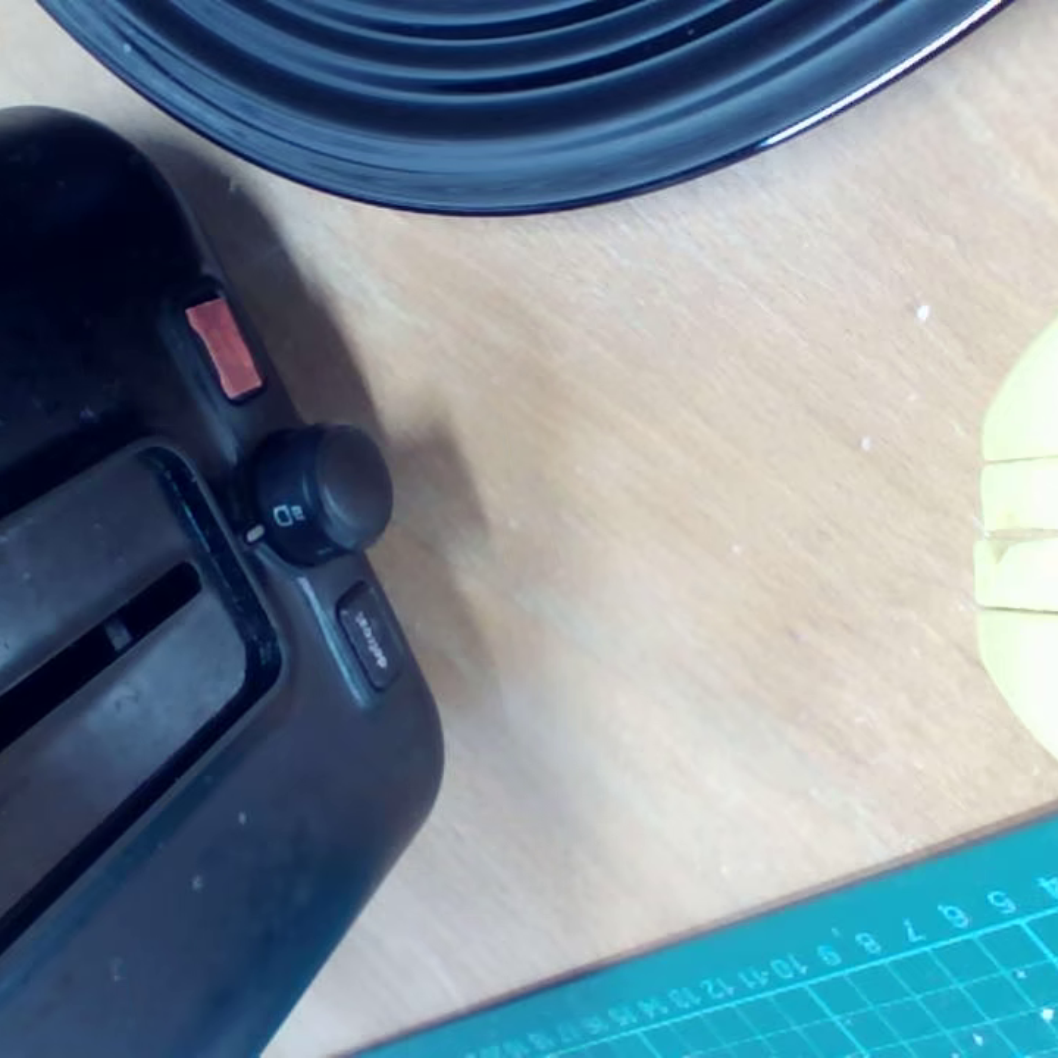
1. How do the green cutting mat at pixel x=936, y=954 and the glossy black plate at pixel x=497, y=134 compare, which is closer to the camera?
Comparing how far the green cutting mat at pixel x=936, y=954 and the glossy black plate at pixel x=497, y=134 are from the camera, the nearer is the glossy black plate.
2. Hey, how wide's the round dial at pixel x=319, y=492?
Measured across, the round dial at pixel x=319, y=492 comes to 4.6cm.
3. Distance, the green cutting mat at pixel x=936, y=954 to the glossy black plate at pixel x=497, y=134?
distance from the green cutting mat at pixel x=936, y=954 to the glossy black plate at pixel x=497, y=134 is roughly 30.5cm
